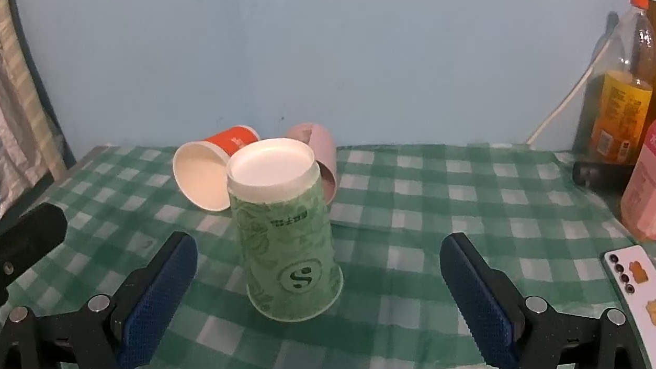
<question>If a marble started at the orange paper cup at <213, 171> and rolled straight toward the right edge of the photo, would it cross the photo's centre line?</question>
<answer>yes</answer>
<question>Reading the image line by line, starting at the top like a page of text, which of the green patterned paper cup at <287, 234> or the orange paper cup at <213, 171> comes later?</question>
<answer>the green patterned paper cup</answer>
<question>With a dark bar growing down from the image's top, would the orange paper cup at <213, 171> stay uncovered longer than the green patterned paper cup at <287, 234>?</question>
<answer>no</answer>
